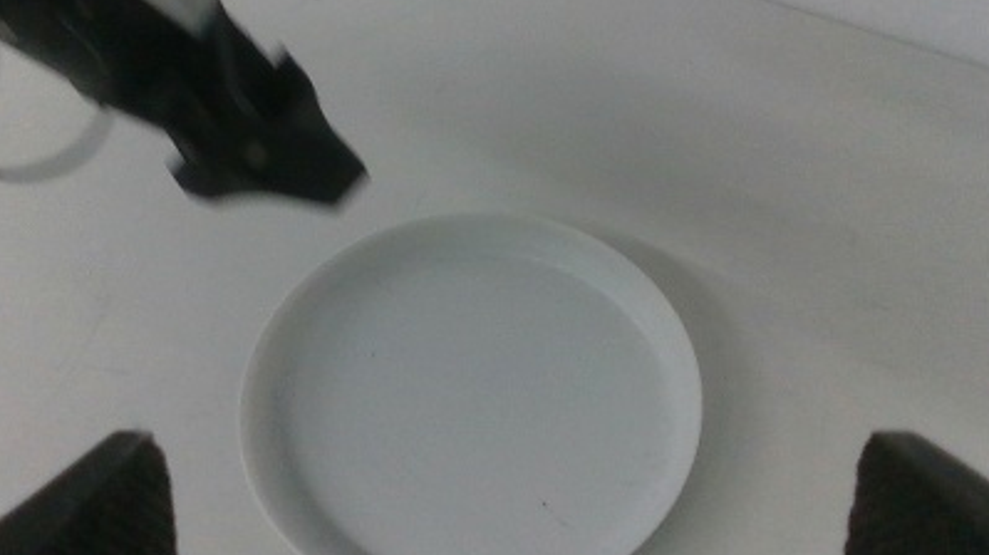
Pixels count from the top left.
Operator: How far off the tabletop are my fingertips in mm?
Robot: About 306 mm.
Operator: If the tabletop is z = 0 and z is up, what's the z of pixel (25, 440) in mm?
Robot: About 0 mm.
